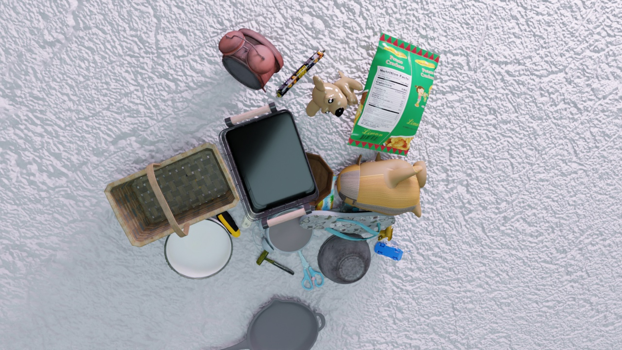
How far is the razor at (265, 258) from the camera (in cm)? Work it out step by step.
Opposite edges: (256, 261), (294, 272)
Real span across the line of sight ~ 10.2 cm
Span in the image = sqrt((294 - 256)**2 + (272 - 261)**2) = 40 px
Focal length ~ 450 px
Depth = focal length * real span / span in the image = 450 * 10.2 / 40 = 114.8 cm
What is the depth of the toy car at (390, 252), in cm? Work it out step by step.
Opposite edges: (374, 245), (402, 256)
Real span across the line of sight ~ 8.0 cm
Span in the image = sqrt((402 - 374)**2 + (256 - 245)**2) = 30 px
Depth = focal length * real span / span in the image = 450 * 8.0 / 30 = 120.0 cm
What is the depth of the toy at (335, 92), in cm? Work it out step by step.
Opposite edges: (312, 89), (362, 89)
Real span across the line of sight ~ 11.2 cm
Span in the image = 362 - 312 = 50 px
Depth = focal length * real span / span in the image = 450 * 11.2 / 50 = 100.8 cm
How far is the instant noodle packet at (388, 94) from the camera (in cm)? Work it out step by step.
Opposite edges: (411, 44), (378, 150)
Real span across the line of sight ~ 25.9 cm
Span in the image = sqrt((411 - 378)**2 + (150 - 44)**2) = 111 px
Depth = focal length * real span / span in the image = 450 * 25.9 / 111 = 105.0 cm
